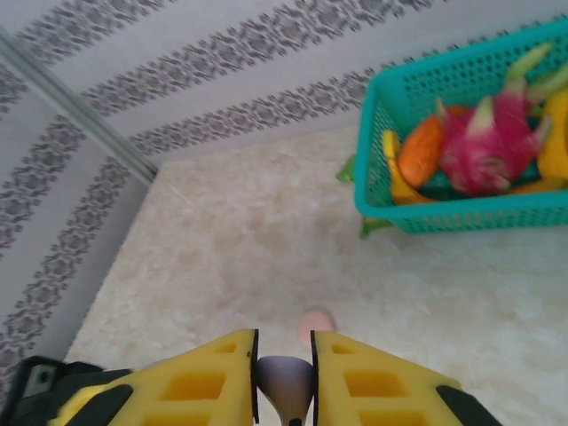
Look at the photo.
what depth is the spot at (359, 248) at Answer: ~0.495 meters.
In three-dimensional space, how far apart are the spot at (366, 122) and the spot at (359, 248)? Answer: ~0.174 meters.
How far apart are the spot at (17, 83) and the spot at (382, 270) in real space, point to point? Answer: ~0.749 meters.
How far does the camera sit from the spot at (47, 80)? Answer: ~0.695 meters.
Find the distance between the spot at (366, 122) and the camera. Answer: ~0.472 meters.
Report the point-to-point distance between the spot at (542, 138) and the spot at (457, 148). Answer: ~0.087 meters.
